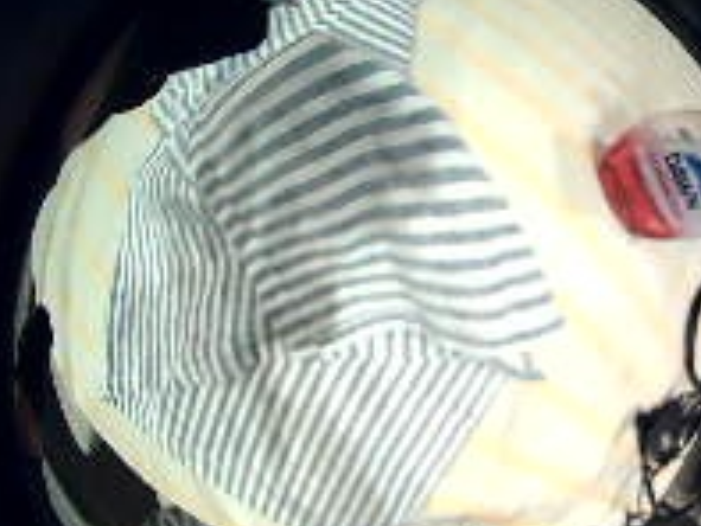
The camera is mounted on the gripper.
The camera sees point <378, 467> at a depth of 0.166 m.
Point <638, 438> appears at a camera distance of 0.138 m.
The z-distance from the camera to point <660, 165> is 0.109 m.
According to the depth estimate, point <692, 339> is 0.141 m from the camera.
